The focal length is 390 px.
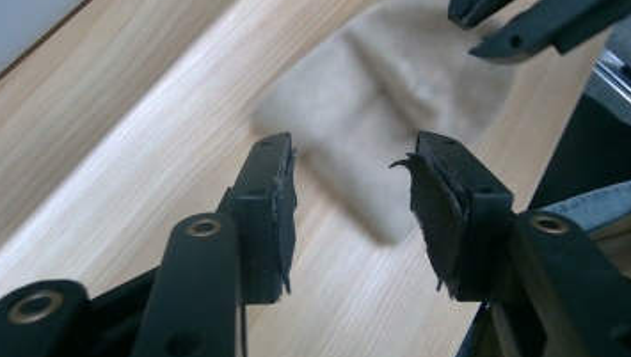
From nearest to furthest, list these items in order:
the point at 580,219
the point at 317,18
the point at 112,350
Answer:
the point at 112,350, the point at 317,18, the point at 580,219

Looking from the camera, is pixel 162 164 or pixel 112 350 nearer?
pixel 112 350

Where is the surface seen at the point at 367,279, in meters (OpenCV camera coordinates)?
(0.022, 0.044, 0.168)

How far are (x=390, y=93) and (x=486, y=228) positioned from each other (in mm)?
122

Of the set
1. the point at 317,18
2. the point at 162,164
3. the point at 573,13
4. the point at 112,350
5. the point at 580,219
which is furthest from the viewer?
the point at 580,219

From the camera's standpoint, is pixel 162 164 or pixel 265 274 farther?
pixel 162 164

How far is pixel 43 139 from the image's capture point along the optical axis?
152 mm

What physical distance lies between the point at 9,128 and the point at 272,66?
0.350ft

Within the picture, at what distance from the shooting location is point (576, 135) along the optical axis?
28.8 cm

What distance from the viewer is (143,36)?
0.168 metres

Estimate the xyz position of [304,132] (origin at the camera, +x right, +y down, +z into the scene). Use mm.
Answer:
(-5, -21, 175)

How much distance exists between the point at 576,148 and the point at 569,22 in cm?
23.6

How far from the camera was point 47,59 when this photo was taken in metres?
0.158

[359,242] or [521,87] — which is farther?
[521,87]

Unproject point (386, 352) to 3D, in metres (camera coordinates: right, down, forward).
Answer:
(0.030, 0.074, 0.163)

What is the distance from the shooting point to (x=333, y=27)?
18.9 centimetres

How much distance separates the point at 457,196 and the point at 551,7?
5.5cm

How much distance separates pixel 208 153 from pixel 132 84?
0.142ft

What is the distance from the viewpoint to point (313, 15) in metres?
0.188

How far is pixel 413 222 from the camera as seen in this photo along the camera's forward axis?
17.7 cm

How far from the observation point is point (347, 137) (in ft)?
0.586

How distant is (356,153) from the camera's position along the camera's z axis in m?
0.178

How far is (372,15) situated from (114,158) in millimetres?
136
